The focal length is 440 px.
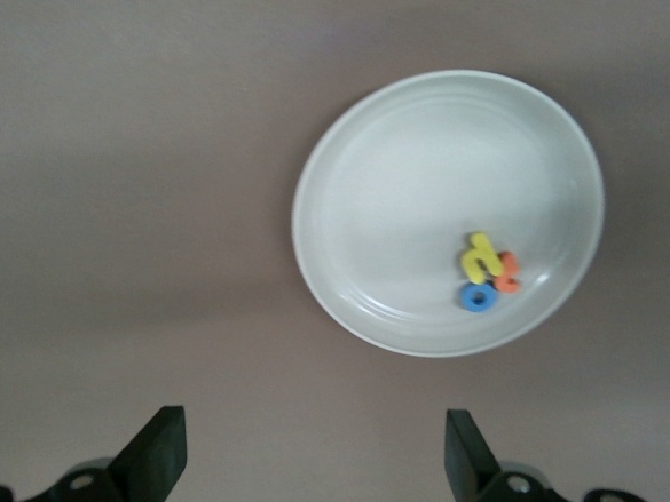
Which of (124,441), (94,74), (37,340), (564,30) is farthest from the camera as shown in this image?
(124,441)

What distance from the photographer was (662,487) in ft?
1.299

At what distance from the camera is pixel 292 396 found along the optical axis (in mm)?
386

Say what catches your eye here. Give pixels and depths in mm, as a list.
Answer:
- beige plate (449, 210): 302 mm

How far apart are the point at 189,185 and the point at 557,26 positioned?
0.253 metres

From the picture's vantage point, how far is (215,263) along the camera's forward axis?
1.106 feet

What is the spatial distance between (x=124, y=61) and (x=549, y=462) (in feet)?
1.538

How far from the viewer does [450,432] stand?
0.138 metres

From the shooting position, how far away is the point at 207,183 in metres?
0.311

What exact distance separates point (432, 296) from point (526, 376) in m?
0.114

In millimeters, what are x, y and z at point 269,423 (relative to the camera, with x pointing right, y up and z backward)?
(-59, -157, -401)

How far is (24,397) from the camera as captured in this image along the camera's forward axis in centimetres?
40.9

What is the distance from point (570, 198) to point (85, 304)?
14.65 inches

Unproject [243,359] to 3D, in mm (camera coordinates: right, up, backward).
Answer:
(-77, -91, -373)

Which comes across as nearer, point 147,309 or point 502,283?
point 502,283

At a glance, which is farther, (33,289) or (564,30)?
(33,289)

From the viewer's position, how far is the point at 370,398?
1.246ft

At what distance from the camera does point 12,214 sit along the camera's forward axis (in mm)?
333
